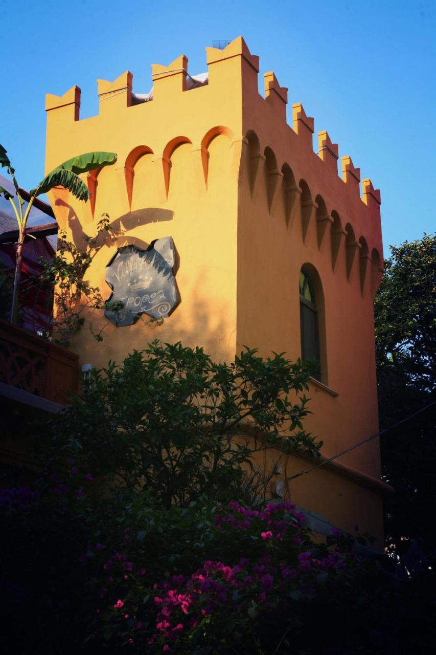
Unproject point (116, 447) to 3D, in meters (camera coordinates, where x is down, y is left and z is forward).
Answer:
(1.29, 1.09, 8.75)

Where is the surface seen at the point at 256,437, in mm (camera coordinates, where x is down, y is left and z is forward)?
(1387, -483, 10242)

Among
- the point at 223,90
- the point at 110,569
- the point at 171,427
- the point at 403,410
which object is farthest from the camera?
the point at 403,410

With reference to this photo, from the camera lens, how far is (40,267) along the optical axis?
17250 mm

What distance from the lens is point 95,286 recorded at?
12.3 metres

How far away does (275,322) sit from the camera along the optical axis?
11898 mm

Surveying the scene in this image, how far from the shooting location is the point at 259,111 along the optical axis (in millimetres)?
12031

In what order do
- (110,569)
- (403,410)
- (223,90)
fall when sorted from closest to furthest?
(110,569), (223,90), (403,410)

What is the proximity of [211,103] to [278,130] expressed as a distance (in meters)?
1.32

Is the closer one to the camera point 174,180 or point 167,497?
point 167,497

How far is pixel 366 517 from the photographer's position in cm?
1382

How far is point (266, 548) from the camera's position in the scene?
20.7 feet

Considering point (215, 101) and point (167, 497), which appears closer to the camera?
point (167, 497)

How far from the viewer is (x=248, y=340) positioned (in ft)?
36.3

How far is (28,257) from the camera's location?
1734cm

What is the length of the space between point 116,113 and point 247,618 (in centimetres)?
909

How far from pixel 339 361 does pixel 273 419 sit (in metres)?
4.84

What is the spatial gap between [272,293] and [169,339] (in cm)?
174

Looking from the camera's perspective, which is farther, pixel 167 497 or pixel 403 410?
pixel 403 410

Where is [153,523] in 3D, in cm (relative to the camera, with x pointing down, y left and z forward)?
(162, 54, 675)

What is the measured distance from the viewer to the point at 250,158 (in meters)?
11.9

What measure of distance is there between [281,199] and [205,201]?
1550 millimetres

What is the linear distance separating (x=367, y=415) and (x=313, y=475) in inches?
113
